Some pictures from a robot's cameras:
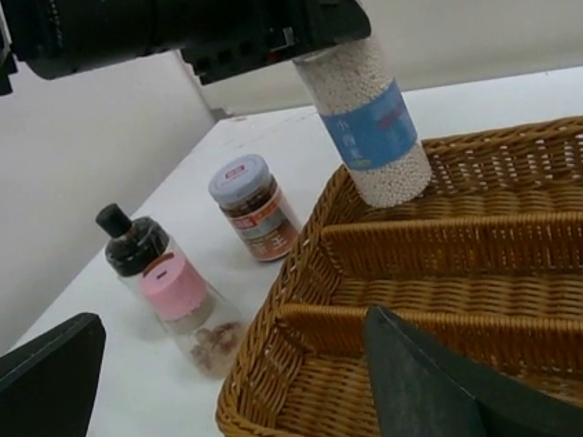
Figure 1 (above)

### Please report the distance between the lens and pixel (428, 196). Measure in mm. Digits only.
503

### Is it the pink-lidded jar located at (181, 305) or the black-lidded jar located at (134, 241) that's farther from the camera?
black-lidded jar

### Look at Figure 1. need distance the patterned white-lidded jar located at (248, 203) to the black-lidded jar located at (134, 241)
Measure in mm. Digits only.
111

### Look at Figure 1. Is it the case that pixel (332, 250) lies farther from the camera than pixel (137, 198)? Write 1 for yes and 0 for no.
0

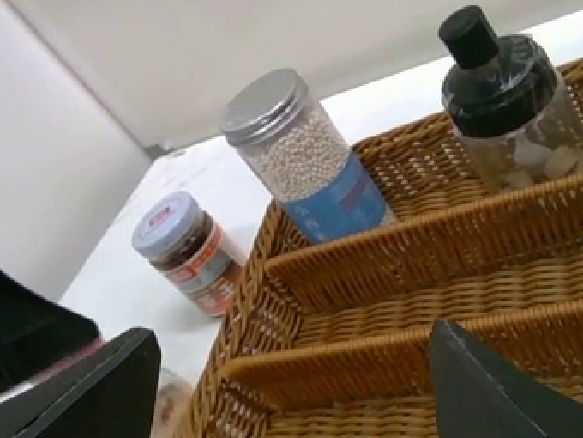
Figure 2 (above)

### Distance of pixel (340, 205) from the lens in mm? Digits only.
428

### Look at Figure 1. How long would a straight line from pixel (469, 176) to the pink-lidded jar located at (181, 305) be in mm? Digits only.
263

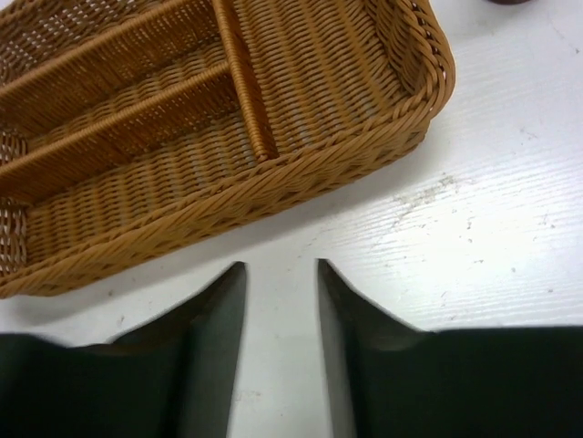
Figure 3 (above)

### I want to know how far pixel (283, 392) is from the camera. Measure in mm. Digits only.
244

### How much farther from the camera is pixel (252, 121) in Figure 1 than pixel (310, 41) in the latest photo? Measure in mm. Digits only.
549

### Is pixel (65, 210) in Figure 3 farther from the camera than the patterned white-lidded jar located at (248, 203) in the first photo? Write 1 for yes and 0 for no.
0

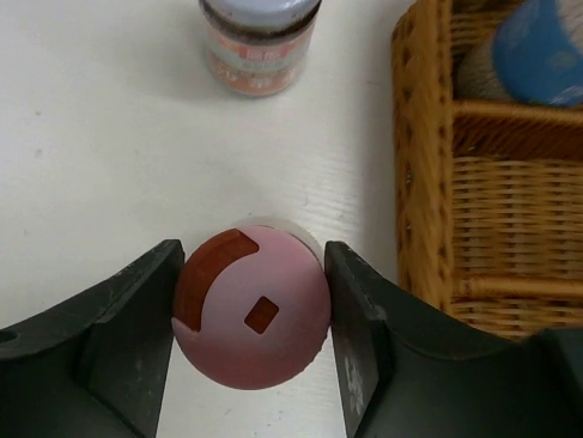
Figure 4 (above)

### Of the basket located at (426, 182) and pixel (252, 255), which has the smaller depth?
pixel (252, 255)

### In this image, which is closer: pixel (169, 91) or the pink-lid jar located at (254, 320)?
pink-lid jar located at (254, 320)

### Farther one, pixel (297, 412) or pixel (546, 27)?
pixel (297, 412)

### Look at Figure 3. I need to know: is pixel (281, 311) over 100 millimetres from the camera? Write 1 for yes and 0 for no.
1

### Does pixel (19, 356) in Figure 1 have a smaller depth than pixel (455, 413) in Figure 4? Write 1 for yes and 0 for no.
0

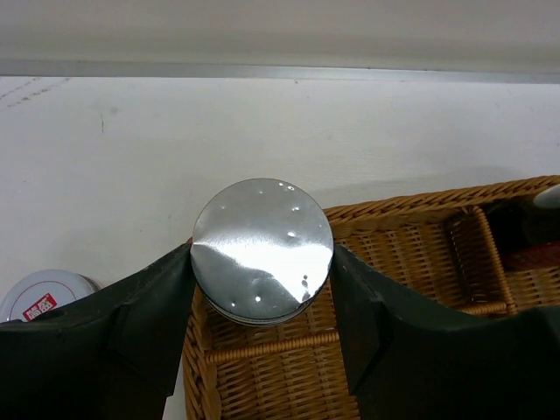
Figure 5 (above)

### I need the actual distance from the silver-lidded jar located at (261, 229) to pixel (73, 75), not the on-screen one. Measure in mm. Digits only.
391

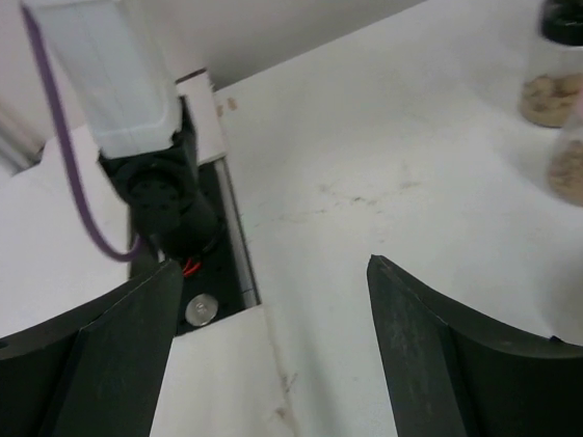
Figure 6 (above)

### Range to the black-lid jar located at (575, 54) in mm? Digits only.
312

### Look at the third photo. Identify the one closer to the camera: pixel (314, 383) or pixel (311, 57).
pixel (314, 383)

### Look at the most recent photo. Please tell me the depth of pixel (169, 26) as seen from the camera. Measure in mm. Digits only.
551

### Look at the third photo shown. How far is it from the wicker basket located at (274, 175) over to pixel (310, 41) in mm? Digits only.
151

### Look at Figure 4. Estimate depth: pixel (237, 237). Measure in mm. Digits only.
130

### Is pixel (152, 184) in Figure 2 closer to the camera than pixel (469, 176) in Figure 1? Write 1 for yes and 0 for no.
0

